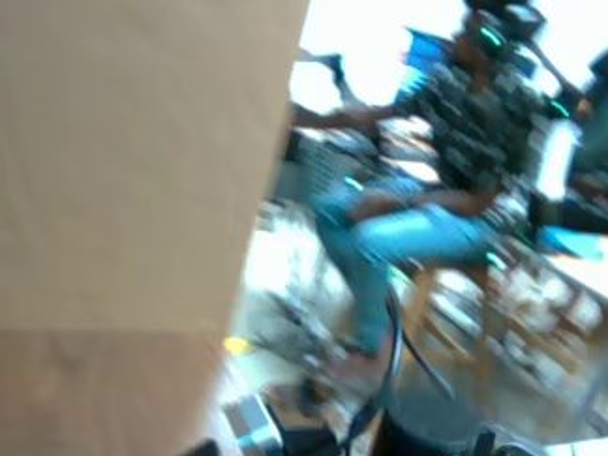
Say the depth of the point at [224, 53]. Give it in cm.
Around 76.4cm.

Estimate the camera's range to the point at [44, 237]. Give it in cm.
Around 76.4cm.

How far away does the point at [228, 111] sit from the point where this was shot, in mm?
Around 802mm.

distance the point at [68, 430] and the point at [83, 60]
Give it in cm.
Around 42.6cm.

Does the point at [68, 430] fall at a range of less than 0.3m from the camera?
Nope.

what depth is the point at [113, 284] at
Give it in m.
Around 0.842m.

